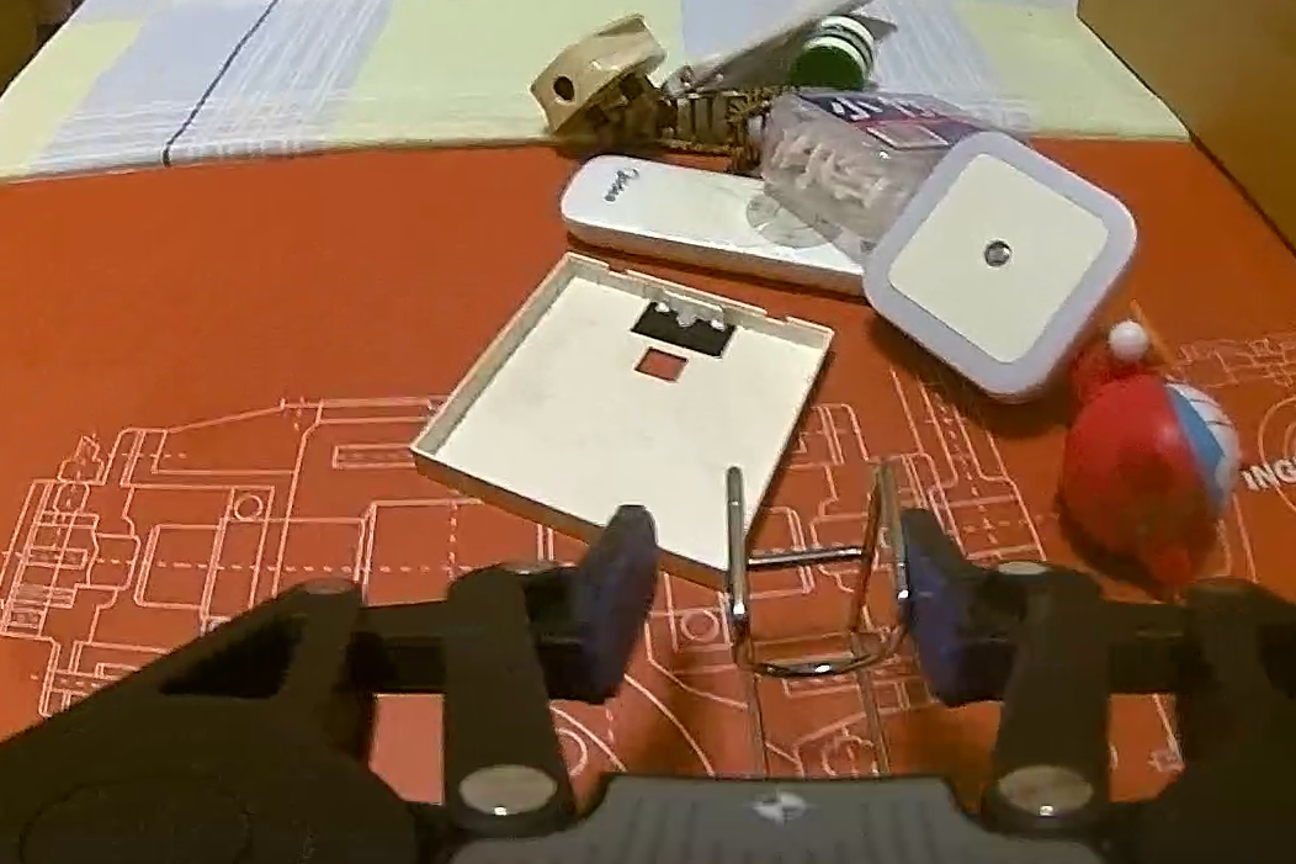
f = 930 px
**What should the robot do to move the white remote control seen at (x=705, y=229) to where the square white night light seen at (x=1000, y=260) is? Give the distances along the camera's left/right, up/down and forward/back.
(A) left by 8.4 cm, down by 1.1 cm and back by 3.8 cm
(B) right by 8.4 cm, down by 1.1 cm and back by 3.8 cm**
(B) right by 8.4 cm, down by 1.1 cm and back by 3.8 cm

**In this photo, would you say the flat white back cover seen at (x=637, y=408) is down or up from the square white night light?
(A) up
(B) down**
(B) down

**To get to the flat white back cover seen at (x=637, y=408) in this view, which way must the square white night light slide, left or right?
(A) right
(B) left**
(B) left

